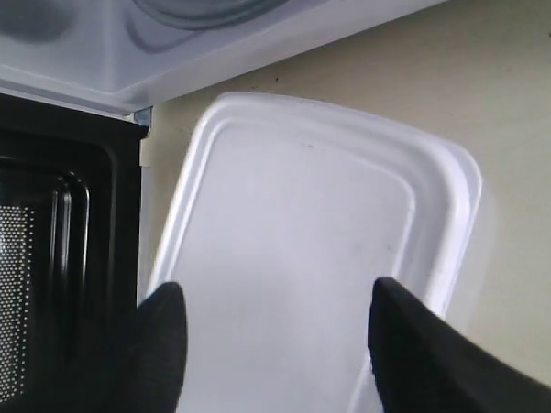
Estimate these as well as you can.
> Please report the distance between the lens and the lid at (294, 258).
7.1 inches
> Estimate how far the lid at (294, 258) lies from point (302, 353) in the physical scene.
1.4 inches
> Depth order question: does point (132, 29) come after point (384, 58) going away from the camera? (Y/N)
Y
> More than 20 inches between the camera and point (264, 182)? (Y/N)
N
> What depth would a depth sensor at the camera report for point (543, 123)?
7.0 inches
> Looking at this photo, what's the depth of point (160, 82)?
10.8 inches
